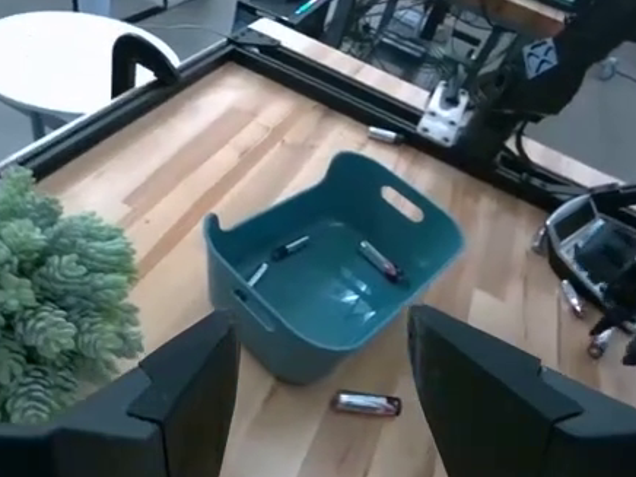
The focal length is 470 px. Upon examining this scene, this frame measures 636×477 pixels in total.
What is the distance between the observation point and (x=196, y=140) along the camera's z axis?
530 mm

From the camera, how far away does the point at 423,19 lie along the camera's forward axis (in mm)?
3089

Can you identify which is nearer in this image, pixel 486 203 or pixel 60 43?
pixel 486 203

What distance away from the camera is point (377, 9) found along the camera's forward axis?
9.445ft

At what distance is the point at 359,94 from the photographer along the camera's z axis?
693 mm

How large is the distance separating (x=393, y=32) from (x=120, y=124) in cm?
263.3

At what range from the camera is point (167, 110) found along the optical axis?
553 millimetres

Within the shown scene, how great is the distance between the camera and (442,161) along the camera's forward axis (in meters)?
0.650

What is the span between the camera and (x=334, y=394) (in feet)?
1.185

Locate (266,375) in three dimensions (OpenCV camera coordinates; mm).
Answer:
(-40, 104, 356)

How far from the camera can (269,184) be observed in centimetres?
51.3

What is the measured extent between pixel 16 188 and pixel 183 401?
24.2 cm

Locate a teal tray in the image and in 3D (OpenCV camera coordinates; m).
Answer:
(331, 277), at (0.012, 0.037, 0.443)

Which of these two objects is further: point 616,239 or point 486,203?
point 486,203

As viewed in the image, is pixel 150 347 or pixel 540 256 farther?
pixel 540 256

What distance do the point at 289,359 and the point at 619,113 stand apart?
4.210 m

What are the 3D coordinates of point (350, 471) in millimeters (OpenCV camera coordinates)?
(22, 161, 325)

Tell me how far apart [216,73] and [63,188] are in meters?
0.300
